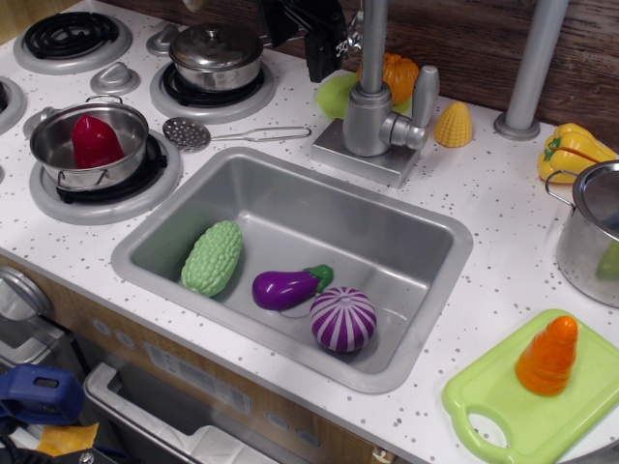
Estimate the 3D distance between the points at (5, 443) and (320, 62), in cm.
31.4
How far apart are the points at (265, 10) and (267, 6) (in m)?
0.003
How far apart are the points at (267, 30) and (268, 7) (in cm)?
2.4
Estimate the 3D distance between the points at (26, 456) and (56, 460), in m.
0.01
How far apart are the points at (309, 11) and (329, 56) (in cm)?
4.7
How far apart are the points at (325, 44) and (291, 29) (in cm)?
7.6
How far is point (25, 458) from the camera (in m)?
0.26
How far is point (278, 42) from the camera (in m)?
0.49
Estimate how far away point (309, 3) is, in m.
0.41
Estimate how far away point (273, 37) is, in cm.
47.9
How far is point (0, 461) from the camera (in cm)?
26.2
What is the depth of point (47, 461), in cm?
26.1
